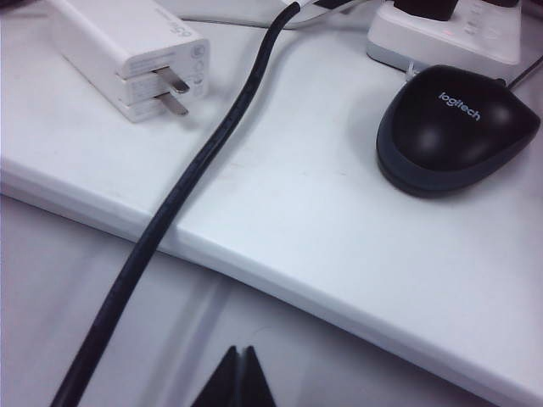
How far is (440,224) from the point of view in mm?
167

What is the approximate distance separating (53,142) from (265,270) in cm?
10.1

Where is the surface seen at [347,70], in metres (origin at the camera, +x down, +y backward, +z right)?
(-0.082, -0.240, 0.044)

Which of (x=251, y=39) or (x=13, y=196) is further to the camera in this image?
(x=251, y=39)

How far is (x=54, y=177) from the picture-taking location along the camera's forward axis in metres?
0.148

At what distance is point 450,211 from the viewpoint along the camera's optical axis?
0.571ft

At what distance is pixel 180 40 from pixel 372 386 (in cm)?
15.8

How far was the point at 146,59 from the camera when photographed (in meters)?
0.157

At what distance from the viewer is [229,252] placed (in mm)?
142

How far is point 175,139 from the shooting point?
0.171 metres

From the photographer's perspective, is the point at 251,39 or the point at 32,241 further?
the point at 251,39

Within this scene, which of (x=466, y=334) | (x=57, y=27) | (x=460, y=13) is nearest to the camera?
(x=466, y=334)

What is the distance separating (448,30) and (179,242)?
20.8 centimetres

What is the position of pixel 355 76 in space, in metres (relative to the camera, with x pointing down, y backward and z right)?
(-0.077, -0.237, 0.049)

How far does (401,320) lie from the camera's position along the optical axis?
0.439ft

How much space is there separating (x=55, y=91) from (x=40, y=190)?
5.1cm

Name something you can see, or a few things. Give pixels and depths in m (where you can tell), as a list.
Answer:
- white power strip (441, 35): 0.232 m
- thick black cable (184, 184)
- black mouse (454, 127): 0.165 m

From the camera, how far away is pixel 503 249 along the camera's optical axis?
6.46 inches
